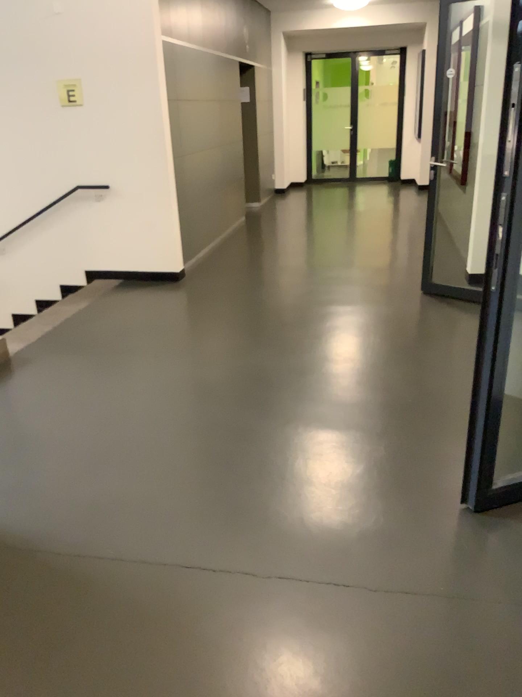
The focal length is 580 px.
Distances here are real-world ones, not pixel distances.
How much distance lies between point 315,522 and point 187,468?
68cm

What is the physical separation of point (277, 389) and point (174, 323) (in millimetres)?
1406

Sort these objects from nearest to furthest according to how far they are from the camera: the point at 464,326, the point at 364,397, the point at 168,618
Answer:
1. the point at 168,618
2. the point at 364,397
3. the point at 464,326

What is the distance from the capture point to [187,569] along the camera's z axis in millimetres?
2031

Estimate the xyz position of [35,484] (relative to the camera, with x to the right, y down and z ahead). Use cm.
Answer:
(-98, 63, 254)

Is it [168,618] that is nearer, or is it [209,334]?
[168,618]

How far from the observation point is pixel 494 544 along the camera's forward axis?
208 cm

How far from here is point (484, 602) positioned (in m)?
1.85

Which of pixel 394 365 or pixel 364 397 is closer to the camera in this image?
pixel 364 397

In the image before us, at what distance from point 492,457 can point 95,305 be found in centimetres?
365

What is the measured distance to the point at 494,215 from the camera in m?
1.85

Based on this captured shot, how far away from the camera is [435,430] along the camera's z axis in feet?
9.39

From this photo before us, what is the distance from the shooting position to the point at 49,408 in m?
3.23

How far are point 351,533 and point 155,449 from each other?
107 centimetres

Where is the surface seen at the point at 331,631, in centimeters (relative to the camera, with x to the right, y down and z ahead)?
(22, 88, 177)

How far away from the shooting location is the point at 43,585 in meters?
2.00

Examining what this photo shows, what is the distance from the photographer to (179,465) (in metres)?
2.65

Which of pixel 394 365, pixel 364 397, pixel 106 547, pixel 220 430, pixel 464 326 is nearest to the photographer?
pixel 106 547

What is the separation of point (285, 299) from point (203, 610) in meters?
3.31

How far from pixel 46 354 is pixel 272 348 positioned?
155cm

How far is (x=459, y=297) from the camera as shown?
15.4ft

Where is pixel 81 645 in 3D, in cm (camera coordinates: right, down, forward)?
(-54, 92, 176)
